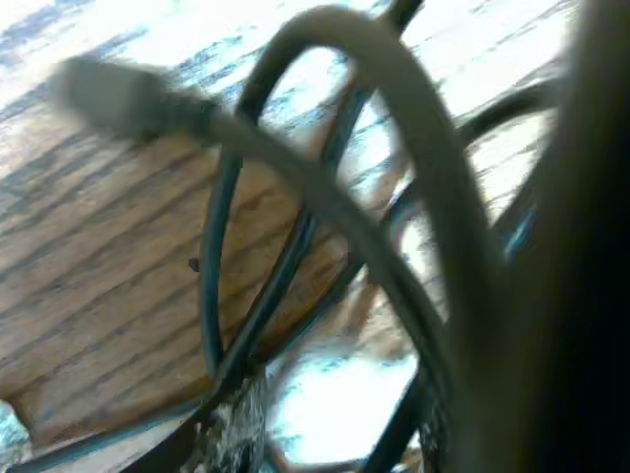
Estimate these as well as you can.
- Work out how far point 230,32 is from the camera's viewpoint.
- ~3.4 inches
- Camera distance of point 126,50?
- ~3.4 inches
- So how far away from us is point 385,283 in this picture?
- ~3.9 inches
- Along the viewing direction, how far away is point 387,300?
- ~4.0 inches
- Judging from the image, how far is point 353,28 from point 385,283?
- ~2.2 inches
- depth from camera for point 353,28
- ~3.5 inches
